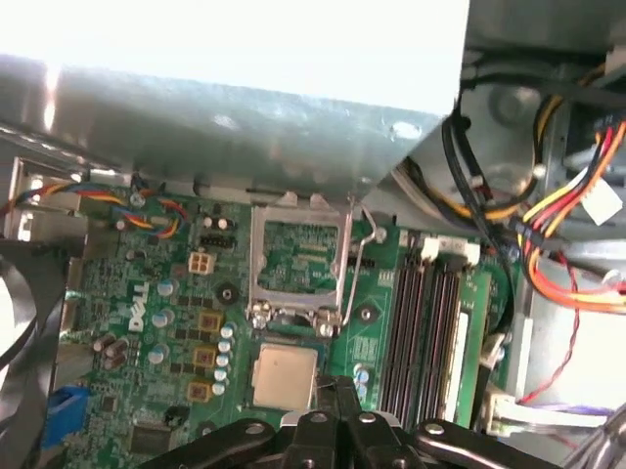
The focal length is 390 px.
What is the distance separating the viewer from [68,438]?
0.204m

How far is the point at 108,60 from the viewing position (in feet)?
0.226

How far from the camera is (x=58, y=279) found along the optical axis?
0.152 metres

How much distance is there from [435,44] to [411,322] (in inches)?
6.16

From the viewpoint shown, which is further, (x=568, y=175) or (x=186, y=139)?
(x=568, y=175)

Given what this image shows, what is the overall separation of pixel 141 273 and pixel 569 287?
227 mm

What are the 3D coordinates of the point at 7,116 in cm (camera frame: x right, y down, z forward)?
(-9.8, -3.9, 12.3)

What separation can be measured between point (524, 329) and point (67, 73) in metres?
0.234

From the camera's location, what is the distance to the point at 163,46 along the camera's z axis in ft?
0.225

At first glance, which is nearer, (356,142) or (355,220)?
(356,142)

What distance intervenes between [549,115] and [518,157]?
1.03 inches

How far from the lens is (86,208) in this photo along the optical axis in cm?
18.7

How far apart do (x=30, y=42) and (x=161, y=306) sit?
158mm

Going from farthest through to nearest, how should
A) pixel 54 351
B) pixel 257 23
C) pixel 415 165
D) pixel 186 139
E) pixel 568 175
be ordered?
pixel 568 175
pixel 415 165
pixel 54 351
pixel 186 139
pixel 257 23

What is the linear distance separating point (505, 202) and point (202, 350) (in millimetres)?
173

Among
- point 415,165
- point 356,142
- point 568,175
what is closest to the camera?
point 356,142

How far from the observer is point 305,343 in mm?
203

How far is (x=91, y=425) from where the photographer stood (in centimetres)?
20.5

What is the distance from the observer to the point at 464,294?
0.627ft

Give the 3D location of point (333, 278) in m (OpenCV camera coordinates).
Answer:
(0.011, 0.021, 0.208)

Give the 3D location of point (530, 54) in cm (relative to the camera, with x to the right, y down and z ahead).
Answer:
(12.3, -10.5, 21.7)

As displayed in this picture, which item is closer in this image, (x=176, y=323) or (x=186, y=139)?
(x=186, y=139)

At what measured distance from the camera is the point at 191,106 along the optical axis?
86 mm
